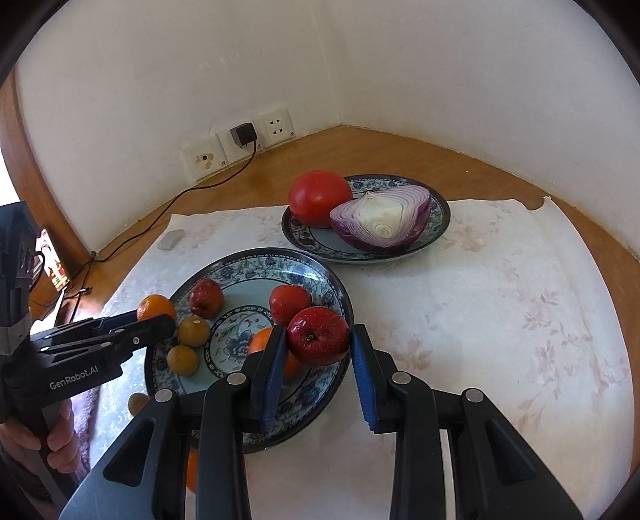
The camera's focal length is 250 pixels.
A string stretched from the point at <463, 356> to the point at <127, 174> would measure 0.634 m.
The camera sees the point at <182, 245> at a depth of 0.306 m.
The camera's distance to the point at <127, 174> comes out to 0.388 m.
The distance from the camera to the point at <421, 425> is 0.053 m.
